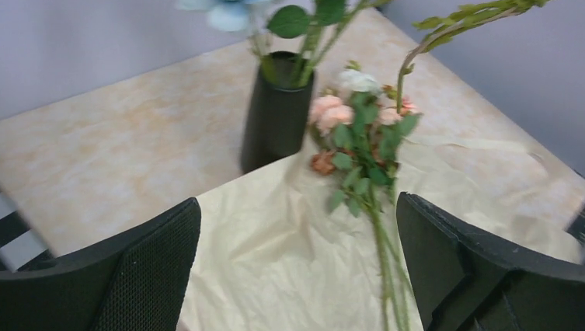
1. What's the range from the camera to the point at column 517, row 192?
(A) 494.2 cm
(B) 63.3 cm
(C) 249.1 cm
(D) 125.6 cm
(B)
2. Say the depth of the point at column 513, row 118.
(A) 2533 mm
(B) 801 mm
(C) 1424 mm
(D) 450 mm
(B)
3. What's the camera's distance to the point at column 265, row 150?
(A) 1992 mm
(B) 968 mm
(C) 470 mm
(C)
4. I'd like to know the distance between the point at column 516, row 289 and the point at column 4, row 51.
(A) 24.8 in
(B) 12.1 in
(A)
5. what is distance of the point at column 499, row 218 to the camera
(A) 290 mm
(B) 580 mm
(B)
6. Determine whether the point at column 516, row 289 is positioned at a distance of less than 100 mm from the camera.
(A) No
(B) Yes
(B)
